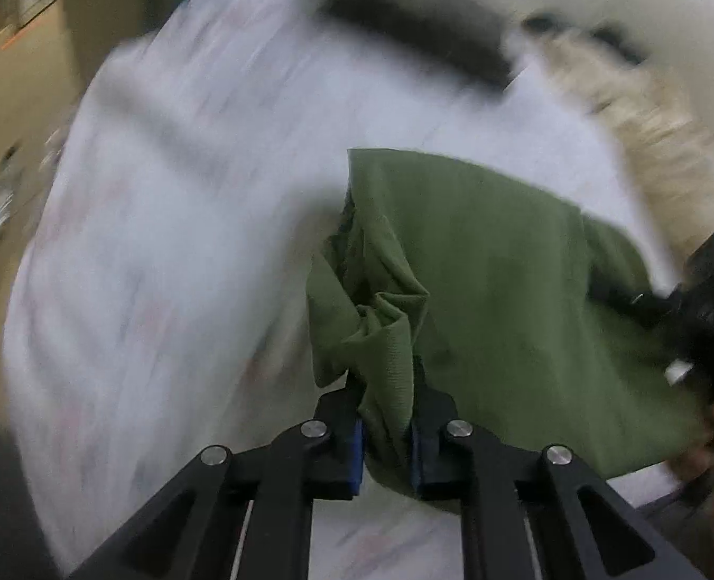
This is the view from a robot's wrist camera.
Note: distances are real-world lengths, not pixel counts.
- the point at [446, 69] ↔ the point at [263, 354] distance: 45 centimetres
- which farther the point at [292, 410] or the point at [567, 57]: The point at [567, 57]
- the point at [446, 69] camera depth: 39 centimetres
- depth to the point at [263, 354]: 19 centimetres
- the point at [228, 230] camera distance: 21 centimetres
